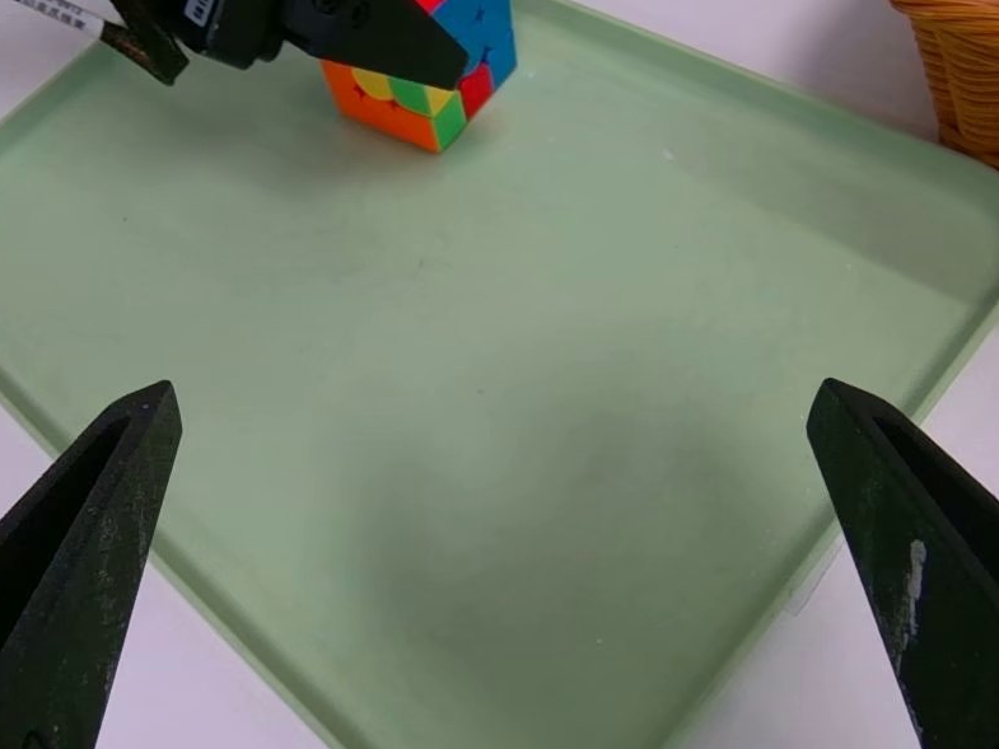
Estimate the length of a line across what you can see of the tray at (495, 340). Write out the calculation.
Actual size ~ 27.2 cm
Opposite edges: (181, 589), (711, 60)
Size in the image = sqrt((711 - 181)**2 + (589 - 60)**2) = 749 px
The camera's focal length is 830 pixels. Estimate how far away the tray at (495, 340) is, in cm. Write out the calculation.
Depth = focal length * actual size / size in the image = 830 * 27.2 / 749 = 30.1 cm
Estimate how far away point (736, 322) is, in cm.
26.8
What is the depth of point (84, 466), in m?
0.097
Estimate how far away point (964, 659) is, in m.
0.080
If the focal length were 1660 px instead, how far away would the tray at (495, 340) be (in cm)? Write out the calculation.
Depth = focal length * actual size / size in the image = 1660 * 27.2 / 749 = 60.3 cm
